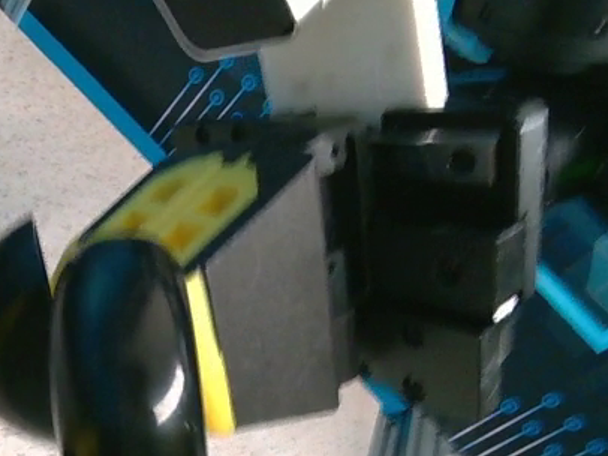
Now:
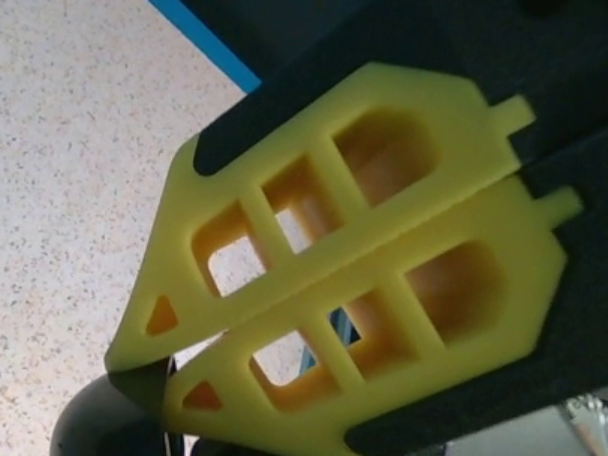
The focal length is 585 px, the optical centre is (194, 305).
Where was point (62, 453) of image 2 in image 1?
moved
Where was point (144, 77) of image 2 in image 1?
hidden
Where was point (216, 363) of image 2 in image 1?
moved
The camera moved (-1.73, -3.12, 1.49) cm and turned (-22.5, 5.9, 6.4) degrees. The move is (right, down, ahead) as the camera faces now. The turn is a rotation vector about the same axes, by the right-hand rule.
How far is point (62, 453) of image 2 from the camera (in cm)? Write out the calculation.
In image 1: it moved, so can't triangulate
Depth by eye ≈ 7.5 cm
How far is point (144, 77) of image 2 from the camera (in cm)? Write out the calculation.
In image 1: hidden, so can't triangulate
Depth by eye ≈ 51.9 cm
